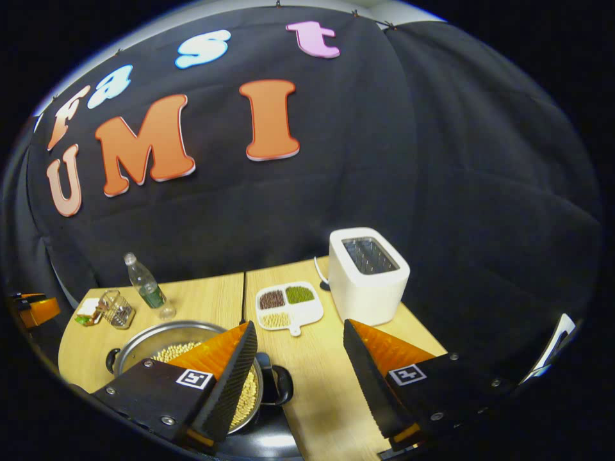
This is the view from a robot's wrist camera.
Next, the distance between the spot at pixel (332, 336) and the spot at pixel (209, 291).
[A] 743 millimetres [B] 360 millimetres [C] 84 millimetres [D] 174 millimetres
B

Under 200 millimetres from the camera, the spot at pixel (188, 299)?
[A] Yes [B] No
B

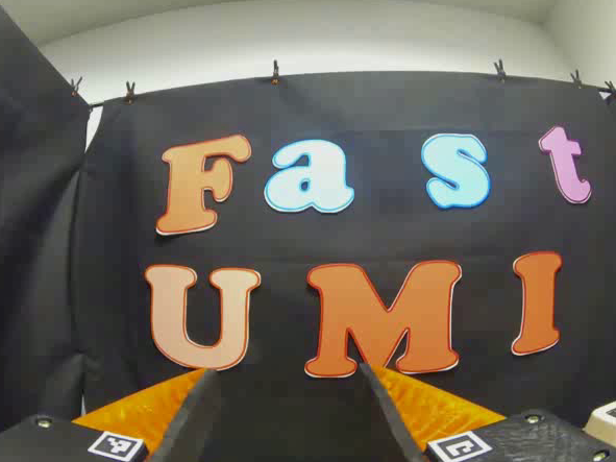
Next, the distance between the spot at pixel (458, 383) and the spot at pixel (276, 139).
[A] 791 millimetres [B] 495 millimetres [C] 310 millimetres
A

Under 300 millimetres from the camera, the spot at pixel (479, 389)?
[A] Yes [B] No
B

